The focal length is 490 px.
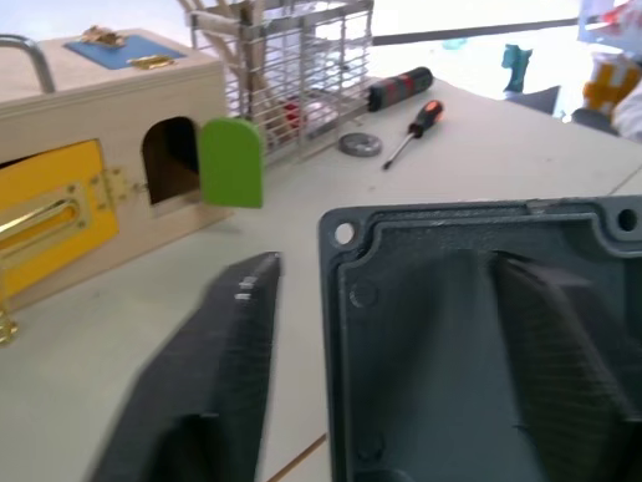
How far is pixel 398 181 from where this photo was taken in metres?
0.477

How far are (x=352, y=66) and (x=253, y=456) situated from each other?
517mm

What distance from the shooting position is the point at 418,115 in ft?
1.892

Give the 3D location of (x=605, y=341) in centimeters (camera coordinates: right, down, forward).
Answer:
(3.8, 1.3, 6.4)

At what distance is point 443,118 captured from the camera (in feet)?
2.025

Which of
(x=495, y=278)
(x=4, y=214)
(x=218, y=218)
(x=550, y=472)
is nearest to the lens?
(x=550, y=472)

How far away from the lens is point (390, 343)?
0.352 ft

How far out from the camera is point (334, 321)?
10.5 cm

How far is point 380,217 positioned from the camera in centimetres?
10.3

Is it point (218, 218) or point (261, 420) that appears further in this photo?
point (218, 218)

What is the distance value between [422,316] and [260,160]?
0.269m

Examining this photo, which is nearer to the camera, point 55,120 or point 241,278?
point 241,278

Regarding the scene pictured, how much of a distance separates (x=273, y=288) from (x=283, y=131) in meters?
0.405

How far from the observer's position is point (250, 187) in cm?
37.1

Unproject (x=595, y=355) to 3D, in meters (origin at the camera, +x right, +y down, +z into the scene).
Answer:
(0.036, 0.015, 0.062)

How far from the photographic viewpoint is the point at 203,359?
64 mm

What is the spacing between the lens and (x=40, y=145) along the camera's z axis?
0.287 metres

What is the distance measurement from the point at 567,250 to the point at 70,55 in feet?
1.135

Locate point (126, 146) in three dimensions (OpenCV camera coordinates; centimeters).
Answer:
(-12.7, -6.2, 32.4)

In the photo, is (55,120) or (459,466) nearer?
(459,466)

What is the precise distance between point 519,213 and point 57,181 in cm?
28.2

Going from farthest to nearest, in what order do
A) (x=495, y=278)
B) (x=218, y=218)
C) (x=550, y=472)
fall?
1. (x=218, y=218)
2. (x=495, y=278)
3. (x=550, y=472)

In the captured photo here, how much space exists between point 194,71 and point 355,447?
0.979ft
